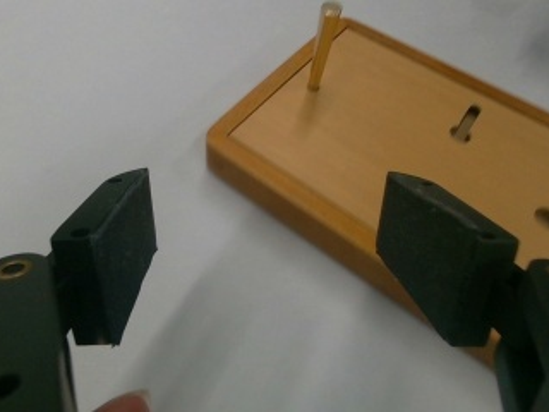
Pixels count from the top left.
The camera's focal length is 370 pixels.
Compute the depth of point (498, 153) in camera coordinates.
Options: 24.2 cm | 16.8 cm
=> 16.8 cm
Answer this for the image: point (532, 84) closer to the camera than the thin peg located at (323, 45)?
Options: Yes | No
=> No
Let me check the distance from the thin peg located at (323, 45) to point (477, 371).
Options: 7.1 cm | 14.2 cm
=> 14.2 cm
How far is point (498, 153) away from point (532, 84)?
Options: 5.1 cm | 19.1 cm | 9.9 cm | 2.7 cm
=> 9.9 cm
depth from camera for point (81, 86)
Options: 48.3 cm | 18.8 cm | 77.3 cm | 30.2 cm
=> 18.8 cm
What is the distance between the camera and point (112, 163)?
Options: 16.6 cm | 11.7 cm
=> 16.6 cm
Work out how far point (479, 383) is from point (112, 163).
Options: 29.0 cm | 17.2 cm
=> 17.2 cm
